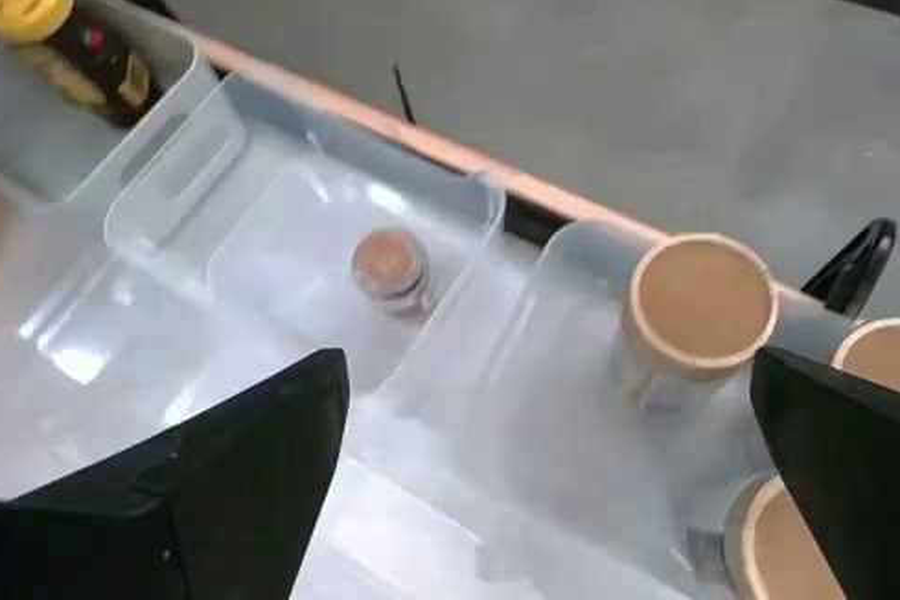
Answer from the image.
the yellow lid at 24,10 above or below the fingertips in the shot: above
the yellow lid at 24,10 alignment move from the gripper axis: 11.8 inches to the left, 3.1 inches up
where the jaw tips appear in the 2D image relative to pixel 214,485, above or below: above
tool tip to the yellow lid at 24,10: 16.9 inches
